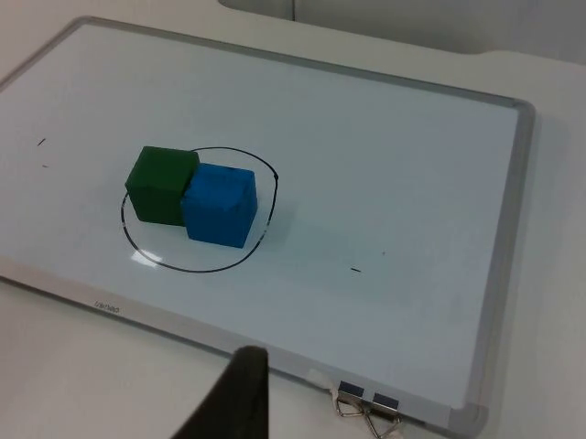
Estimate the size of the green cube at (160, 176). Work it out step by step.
Real size ≈ 6.8 cm
Edges: (149, 222), (168, 149)
Size in the image = √((168 − 149)² + (222 − 149)²) = 75 px
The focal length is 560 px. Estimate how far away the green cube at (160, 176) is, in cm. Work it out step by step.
Depth = focal length × real size ÷ size in the image = 560 × 6.8 ÷ 75 = 50.8 cm
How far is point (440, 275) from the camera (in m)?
0.46
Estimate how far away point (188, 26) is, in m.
0.74
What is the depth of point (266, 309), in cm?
44.5
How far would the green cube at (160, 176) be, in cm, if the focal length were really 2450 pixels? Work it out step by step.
Depth = focal length × real size ÷ size in the image = 2450 × 6.8 ÷ 75 = 222.1 cm
